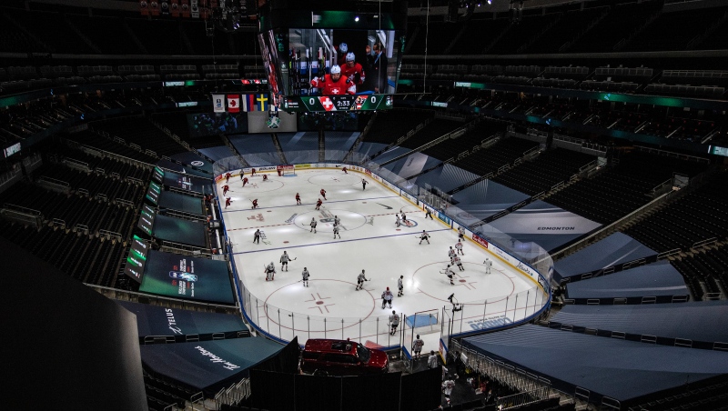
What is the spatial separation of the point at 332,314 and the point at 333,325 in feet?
6.74

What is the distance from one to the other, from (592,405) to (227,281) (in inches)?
625

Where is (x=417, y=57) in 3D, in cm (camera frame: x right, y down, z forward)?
(592, -1645, 5450)

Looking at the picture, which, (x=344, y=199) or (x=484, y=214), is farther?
(x=344, y=199)

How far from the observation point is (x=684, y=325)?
16.5 m

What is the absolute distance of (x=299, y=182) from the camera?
146 feet

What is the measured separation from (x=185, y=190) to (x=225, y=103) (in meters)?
10.9

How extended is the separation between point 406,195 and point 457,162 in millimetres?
6481

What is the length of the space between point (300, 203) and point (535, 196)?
55.6 feet

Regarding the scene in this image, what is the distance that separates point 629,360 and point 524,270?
35.4 ft

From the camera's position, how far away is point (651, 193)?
94.7 ft

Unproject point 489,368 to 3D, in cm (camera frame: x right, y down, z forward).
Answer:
(396, 517, 1551)

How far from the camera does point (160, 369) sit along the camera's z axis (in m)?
13.3

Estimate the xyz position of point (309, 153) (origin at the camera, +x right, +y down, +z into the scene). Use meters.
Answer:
(-5.58, -5.39, 50.47)

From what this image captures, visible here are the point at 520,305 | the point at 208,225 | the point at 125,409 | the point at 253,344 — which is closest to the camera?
the point at 125,409

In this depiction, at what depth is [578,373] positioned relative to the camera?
45.5ft

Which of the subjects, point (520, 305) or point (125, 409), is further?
point (520, 305)

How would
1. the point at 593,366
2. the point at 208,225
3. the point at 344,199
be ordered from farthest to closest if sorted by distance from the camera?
the point at 344,199, the point at 208,225, the point at 593,366

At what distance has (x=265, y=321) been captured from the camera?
19078 mm

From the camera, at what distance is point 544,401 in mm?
11766

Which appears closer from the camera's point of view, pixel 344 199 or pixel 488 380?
pixel 488 380

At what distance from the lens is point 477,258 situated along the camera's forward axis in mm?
27250

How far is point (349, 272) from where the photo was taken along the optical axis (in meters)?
24.8
